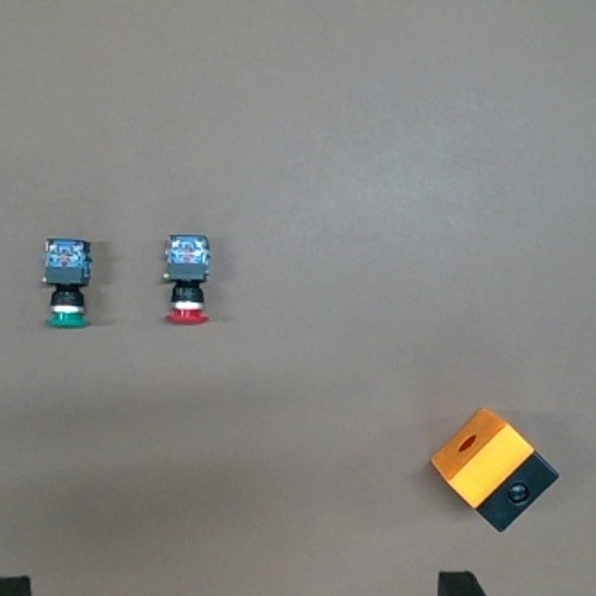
[request] Give your best guess for how wide the block located at (488,465) is. Don't use digits.
[reply] nine centimetres
